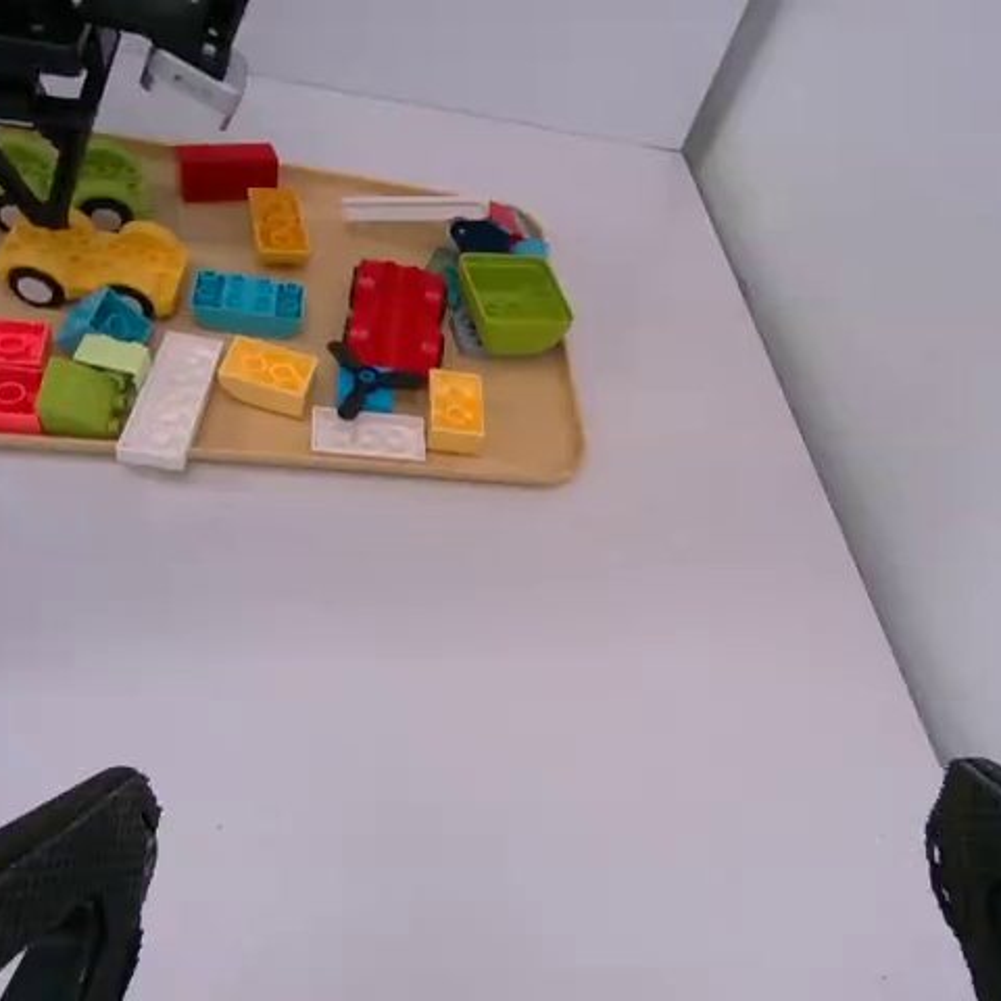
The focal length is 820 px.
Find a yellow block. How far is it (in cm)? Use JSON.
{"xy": [455, 426], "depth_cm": 48.0}
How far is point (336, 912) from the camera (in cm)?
34.2
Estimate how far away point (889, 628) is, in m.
0.549
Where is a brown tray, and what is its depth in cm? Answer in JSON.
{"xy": [534, 432], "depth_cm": 52.5}
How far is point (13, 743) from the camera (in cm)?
34.2
